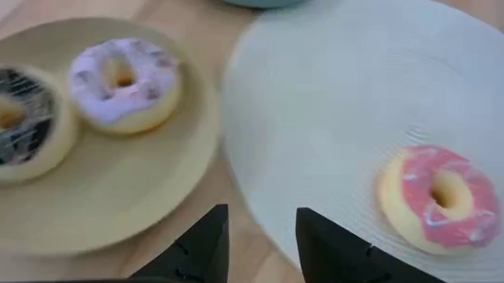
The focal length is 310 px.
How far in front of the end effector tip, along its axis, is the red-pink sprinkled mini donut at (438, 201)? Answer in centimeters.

approx. 11.8cm

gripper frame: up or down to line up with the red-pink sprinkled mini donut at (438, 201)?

down

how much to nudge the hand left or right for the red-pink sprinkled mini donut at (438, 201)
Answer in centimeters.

right: 14.6cm

